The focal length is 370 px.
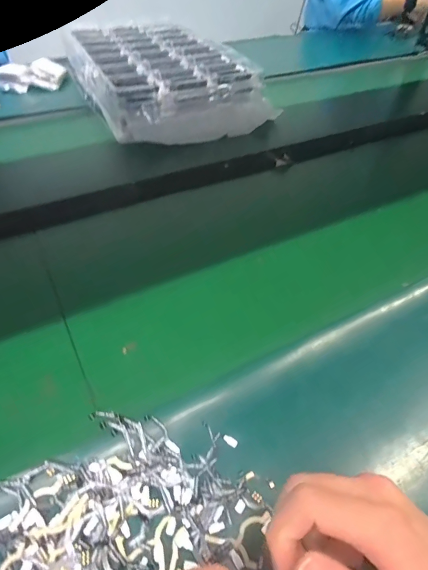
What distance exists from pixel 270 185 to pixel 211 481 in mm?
456

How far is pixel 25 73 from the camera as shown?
2.596 feet

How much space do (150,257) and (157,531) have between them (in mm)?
420

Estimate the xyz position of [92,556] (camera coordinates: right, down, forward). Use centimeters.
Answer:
(-7.8, 17.5, 23.7)

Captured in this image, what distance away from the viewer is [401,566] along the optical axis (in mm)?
176

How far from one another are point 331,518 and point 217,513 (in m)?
0.10

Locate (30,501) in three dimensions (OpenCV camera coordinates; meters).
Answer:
(-0.128, 0.150, 0.256)

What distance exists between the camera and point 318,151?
2.051 feet

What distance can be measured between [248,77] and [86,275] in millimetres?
467

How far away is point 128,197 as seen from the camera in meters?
0.56

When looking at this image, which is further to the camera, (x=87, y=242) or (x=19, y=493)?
(x=87, y=242)

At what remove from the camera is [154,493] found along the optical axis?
0.863 feet

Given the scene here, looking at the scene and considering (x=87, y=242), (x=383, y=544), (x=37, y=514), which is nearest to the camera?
(x=383, y=544)

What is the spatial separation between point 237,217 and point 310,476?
45.4 centimetres

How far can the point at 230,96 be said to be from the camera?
673 millimetres

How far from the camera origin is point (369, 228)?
2.184 ft

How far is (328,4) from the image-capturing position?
1.23 meters

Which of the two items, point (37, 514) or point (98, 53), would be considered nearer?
point (37, 514)

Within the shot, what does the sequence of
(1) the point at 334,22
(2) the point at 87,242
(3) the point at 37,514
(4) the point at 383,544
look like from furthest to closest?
1. (1) the point at 334,22
2. (2) the point at 87,242
3. (3) the point at 37,514
4. (4) the point at 383,544

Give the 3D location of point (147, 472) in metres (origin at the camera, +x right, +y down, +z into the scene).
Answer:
(-0.048, 0.138, 0.270)

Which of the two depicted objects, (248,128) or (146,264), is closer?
(146,264)

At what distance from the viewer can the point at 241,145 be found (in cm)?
69.4

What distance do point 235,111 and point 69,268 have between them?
0.41m
